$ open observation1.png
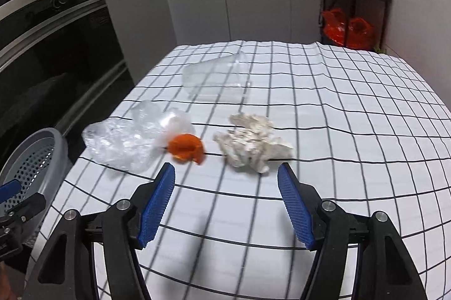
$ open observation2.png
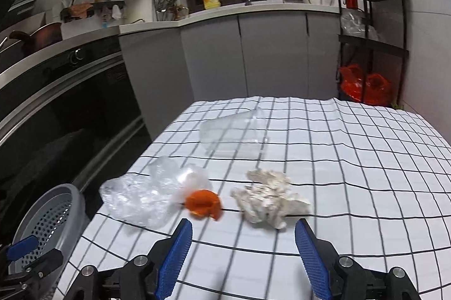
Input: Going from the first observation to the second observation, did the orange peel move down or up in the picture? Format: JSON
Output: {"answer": "down"}
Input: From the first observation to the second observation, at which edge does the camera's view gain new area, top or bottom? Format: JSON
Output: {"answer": "top"}
